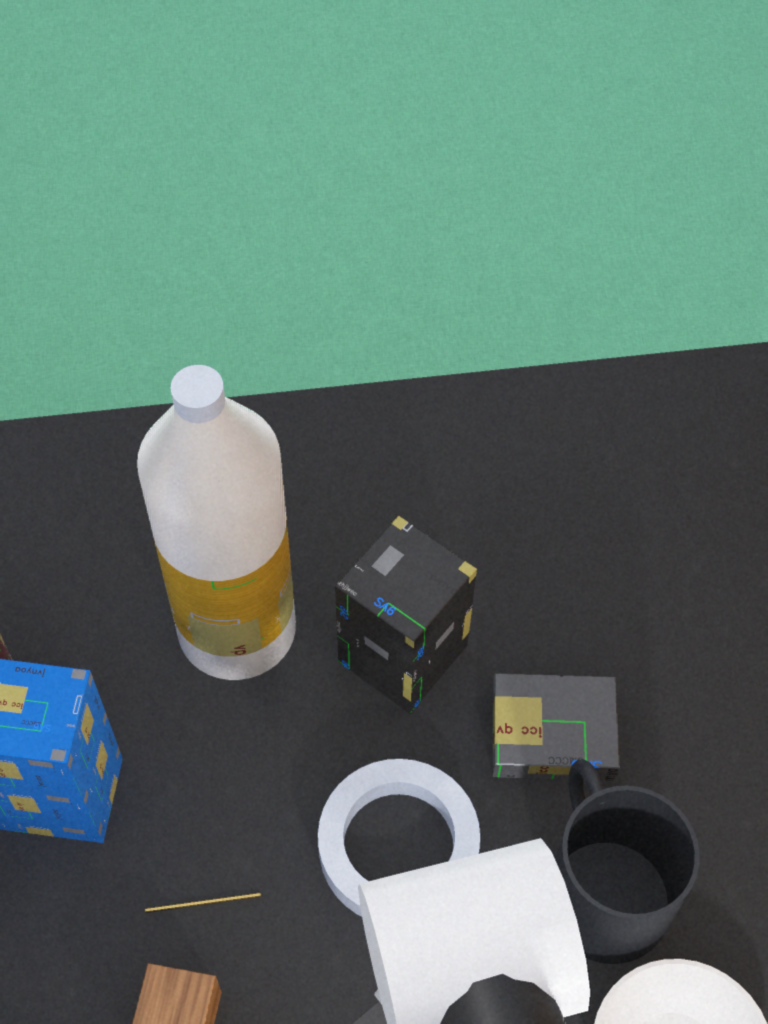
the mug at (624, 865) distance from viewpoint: 1.078 m
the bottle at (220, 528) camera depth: 0.959 m
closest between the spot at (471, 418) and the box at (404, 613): The box at (404, 613)
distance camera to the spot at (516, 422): 1.265 m
